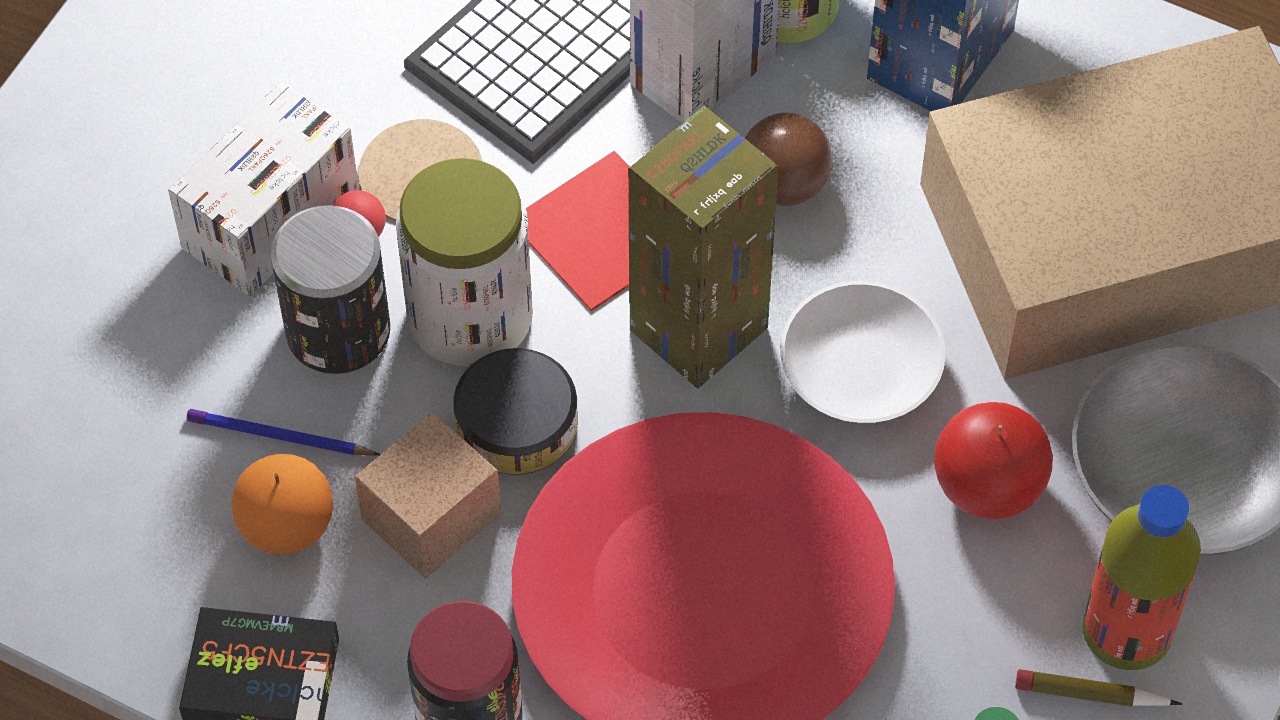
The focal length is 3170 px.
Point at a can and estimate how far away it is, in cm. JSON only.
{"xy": [517, 410], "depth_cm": 216.7}
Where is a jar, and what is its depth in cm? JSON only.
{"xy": [464, 665], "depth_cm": 198.5}
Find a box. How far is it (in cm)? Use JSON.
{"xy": [428, 494], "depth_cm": 210.2}
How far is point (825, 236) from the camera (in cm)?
228.0
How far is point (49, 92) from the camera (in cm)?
234.5
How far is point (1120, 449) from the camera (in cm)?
218.4
